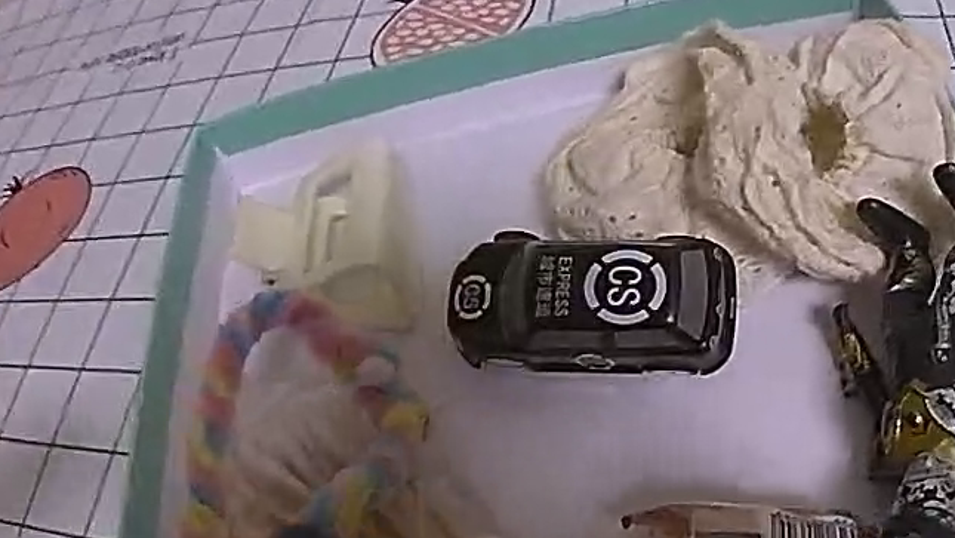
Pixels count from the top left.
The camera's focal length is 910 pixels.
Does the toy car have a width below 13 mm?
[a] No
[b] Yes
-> a
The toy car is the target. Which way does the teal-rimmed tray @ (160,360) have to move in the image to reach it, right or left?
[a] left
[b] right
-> b
